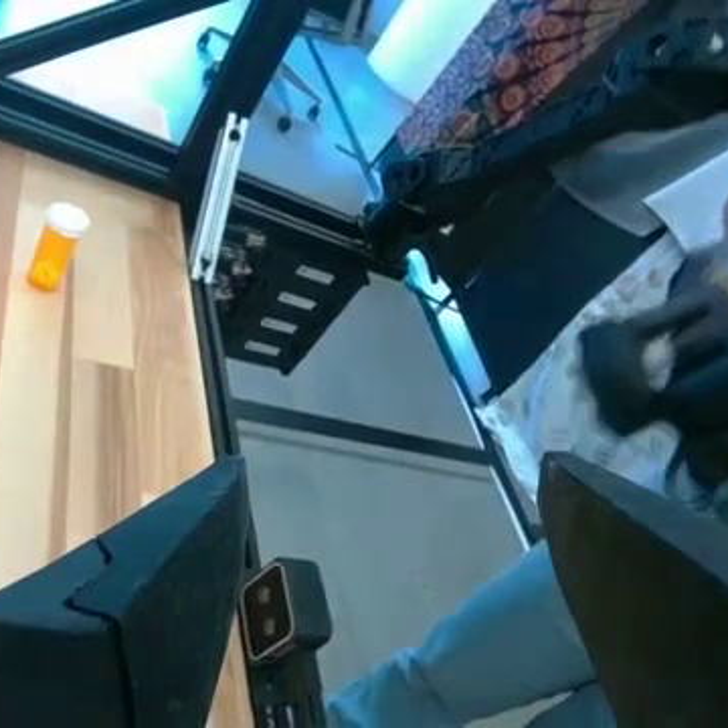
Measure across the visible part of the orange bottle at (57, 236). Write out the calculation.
True size ≈ 6.6 cm
Edges: (35, 287), (73, 204)
Size in the image = √((73 − 35)² + (287 − 204)²) = 91 px
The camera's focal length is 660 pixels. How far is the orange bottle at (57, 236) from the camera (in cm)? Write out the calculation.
Depth = focal length × true size / size in the image = 660 × 6.6 / 91 = 47.9 cm
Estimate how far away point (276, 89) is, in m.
3.110
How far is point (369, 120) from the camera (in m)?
3.475
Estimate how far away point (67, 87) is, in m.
0.642
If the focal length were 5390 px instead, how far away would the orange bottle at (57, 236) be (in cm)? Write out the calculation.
Depth = focal length × true size / size in the image = 5390 × 6.6 / 91 = 390.9 cm
